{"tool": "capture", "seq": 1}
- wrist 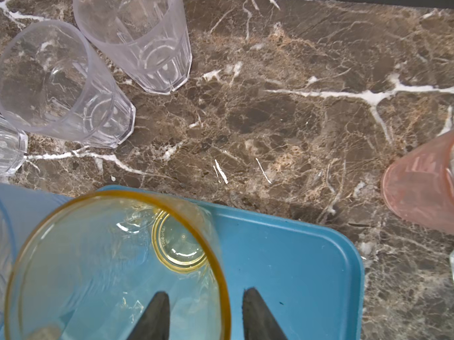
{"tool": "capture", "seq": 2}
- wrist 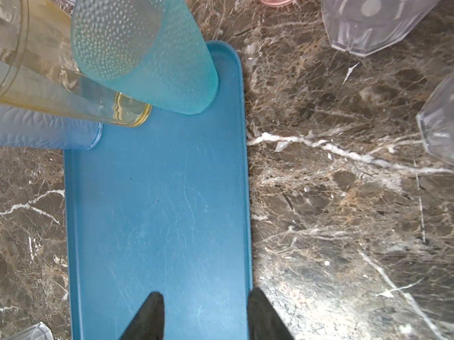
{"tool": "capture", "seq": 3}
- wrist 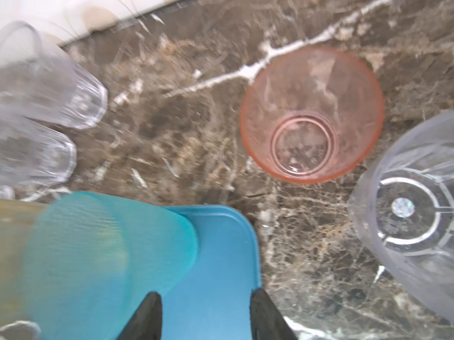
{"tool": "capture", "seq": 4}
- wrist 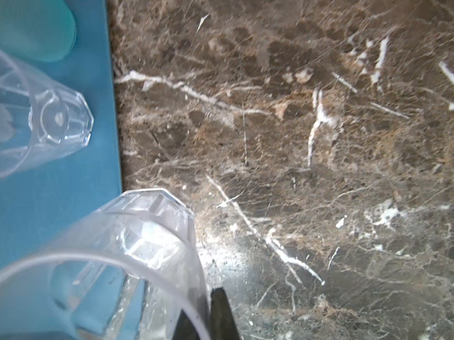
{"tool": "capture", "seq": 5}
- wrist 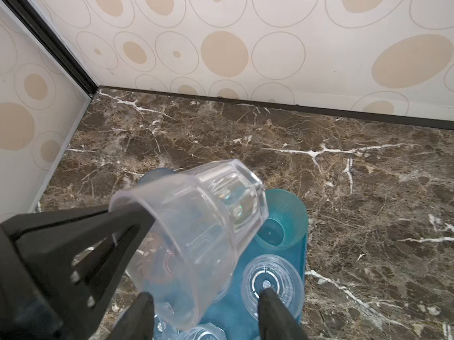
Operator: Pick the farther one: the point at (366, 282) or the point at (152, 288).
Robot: point at (366, 282)
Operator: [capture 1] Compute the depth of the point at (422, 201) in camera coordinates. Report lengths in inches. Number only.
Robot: 6.5
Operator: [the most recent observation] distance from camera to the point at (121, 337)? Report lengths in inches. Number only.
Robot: 2.5
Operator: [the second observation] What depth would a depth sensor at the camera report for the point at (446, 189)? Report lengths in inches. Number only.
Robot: 7.0
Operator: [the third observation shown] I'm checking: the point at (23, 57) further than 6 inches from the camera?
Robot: Yes.
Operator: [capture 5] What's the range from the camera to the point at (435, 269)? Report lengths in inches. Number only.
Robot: 15.1
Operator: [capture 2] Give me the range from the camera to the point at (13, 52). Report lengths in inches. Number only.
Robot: 5.2
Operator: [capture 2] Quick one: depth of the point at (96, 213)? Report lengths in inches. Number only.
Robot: 11.5
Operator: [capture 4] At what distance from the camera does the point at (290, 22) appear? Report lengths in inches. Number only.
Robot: 8.7
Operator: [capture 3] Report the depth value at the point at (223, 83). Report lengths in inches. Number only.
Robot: 9.2
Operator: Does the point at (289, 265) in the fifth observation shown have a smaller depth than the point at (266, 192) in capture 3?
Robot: No.
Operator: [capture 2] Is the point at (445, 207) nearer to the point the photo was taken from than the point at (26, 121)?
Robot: Yes.
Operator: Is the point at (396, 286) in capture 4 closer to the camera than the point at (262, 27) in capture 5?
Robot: Yes.
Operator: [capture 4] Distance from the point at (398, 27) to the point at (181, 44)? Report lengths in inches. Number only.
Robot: 8.0
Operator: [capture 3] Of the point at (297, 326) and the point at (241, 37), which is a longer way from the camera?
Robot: point at (241, 37)
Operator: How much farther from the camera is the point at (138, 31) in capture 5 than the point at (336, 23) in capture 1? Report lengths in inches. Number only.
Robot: 9.1
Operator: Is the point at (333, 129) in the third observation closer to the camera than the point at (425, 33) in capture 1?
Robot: Yes.
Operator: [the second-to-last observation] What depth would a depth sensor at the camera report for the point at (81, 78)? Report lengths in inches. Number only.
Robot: 8.5
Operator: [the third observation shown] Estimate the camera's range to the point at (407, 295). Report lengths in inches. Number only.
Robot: 6.8
